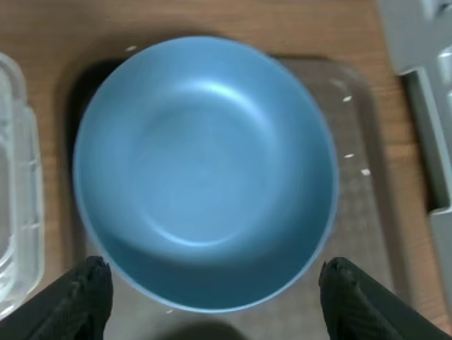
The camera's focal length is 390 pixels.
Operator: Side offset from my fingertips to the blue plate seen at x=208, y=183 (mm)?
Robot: Something like 6 millimetres to the left.
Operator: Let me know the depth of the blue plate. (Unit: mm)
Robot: Somewhere near 330 millimetres.
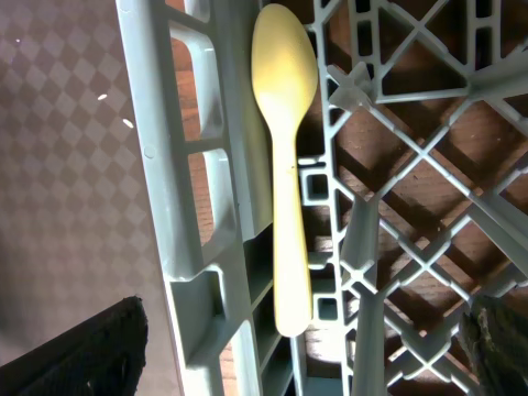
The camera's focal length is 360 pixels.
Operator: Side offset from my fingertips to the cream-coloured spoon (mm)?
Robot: Something like 7 millimetres to the left.
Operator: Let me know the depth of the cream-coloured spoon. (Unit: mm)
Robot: Somewhere near 150 millimetres.
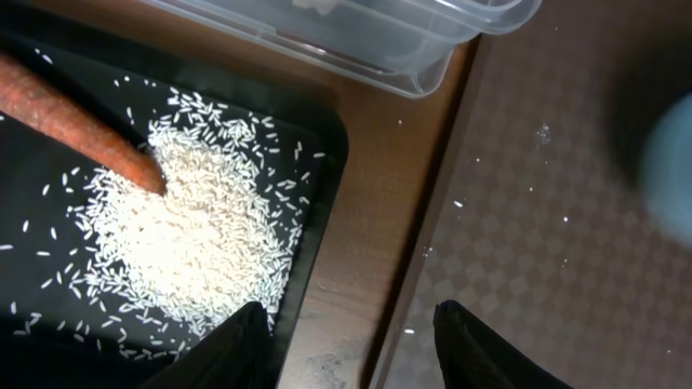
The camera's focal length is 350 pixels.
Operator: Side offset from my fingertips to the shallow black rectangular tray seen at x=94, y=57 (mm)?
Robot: Something like 150 millimetres to the left.
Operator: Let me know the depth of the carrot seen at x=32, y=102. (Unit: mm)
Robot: Somewhere near 182 millimetres.
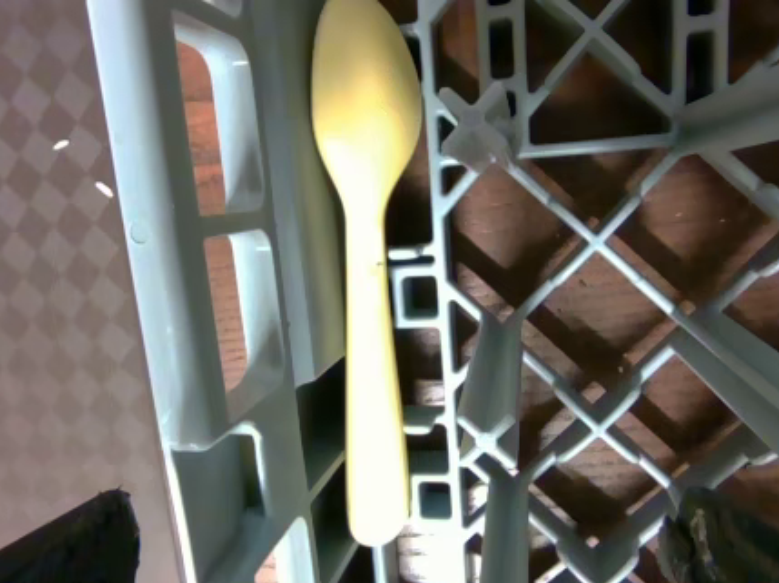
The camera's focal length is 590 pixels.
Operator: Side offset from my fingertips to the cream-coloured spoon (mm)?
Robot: Something like 8 millimetres to the left.
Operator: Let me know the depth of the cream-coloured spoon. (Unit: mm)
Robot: Somewhere near 147 millimetres.
